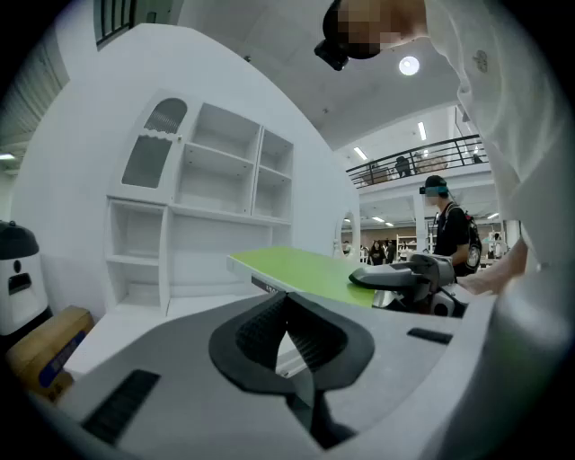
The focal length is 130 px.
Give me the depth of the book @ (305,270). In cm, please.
I'd say 21.0 cm.

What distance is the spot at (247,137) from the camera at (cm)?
Close to 86.6 cm.

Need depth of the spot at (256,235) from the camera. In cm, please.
I'd estimate 99.4 cm.

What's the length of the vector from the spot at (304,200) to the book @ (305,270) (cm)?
My estimate is 117.7 cm.

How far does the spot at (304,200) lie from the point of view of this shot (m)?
That's 1.328 m.

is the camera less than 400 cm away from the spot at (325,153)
yes

